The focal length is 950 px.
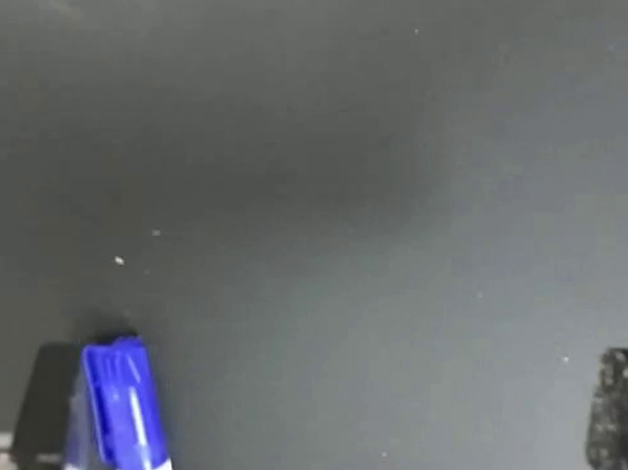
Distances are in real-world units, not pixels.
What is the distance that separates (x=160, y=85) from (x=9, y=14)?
0.141 ft

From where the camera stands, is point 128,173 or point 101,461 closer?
point 128,173

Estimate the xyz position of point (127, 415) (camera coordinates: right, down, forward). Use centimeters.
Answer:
(-5.2, 5.1, 25.9)

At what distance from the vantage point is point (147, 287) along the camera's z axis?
0.263m

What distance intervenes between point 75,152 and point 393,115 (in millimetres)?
86

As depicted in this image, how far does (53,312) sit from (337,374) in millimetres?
84

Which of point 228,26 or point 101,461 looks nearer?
point 228,26

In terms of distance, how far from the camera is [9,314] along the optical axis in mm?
260

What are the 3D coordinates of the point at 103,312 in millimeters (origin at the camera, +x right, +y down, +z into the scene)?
(-60, 22, 264)

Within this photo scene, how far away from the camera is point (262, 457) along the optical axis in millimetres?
283

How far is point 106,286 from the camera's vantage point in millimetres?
262

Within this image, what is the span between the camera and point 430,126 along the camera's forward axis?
10.25 inches

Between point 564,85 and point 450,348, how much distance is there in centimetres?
7.8

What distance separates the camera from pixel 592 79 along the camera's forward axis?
262 mm

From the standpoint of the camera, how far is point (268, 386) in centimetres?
27.7

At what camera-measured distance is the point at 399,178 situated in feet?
0.864

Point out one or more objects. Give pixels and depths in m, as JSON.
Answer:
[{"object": "marker", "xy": [127, 412], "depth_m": 0.259}]
